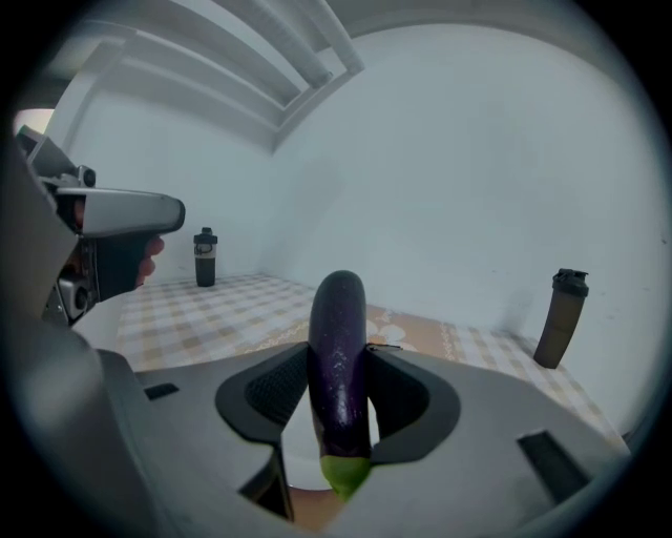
Input: Work out how far the checked tablecloth at (210, 310) is from the camera's viewpoint. Answer in centimeters. Don't guess: give "null" if it isn't shown.
Output: 34.6
Input: Quick sanity check: pixel (341, 254) more than 80 centimetres out from the camera?
Output: no
Input: Note to self: check how much farther pixel (327, 267) is from the camera than the eggplant at (338, 348). Answer in centimeters. Don't guess: give "null" if it isn't shown.
Output: 53.0
